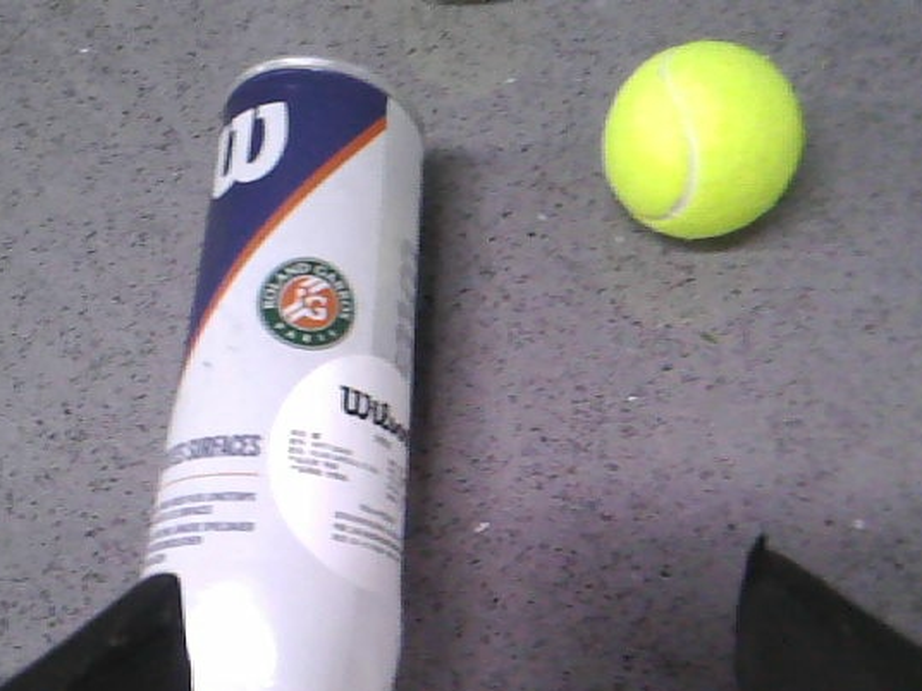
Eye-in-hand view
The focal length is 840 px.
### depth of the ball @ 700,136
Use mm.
260 mm.

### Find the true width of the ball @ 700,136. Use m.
0.063 m.

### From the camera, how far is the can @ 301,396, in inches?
8.8 in.

